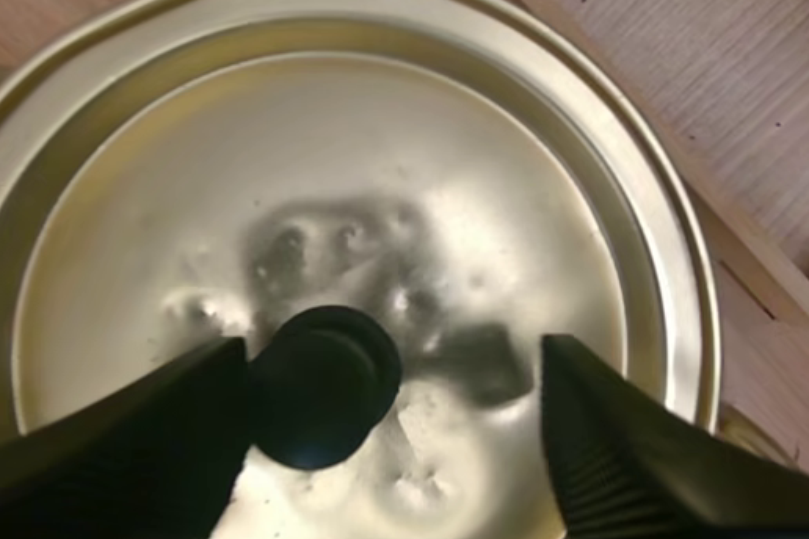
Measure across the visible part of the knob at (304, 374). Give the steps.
Physical size ≈ 2.6 cm
Endpoints: (268, 343), (370, 431)
Size in the image = √((370 − 268)² + (431 − 343)²) = 135 px
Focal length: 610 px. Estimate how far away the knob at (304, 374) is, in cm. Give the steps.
Distance = focal length × physical size ÷ size in the image = 610 × 2.6 ÷ 135 = 11.7 cm
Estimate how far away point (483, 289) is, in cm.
14.1
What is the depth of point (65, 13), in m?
0.190
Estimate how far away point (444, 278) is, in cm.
14.0
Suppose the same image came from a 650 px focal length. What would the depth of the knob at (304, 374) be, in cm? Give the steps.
Distance = focal length × physical size ÷ size in the image = 650 × 2.6 ÷ 135 = 12.5 cm
